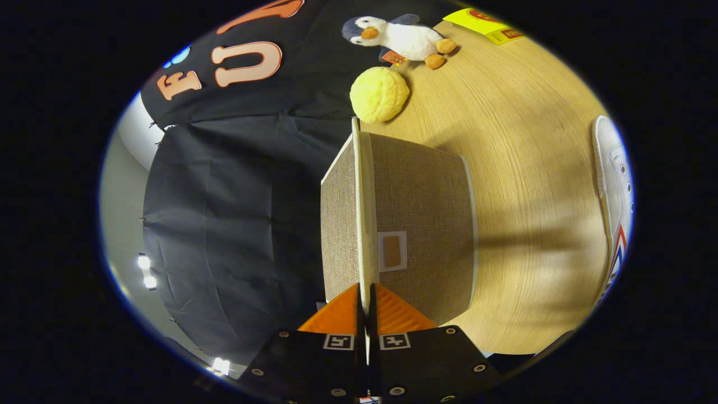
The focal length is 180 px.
Give me the range from the camera to the storage box at x=420, y=224. Report lengths in mm.
176 mm
Tell me which of point x=225, y=306 and the yellow ball at x=380, y=95 is more distant from the lens.
Point x=225, y=306
Measured from the camera, is point x=425, y=293 farther than point x=321, y=108? True or false?
False
Check: point x=241, y=264 nearer than 450 mm to camera? True or false?
False
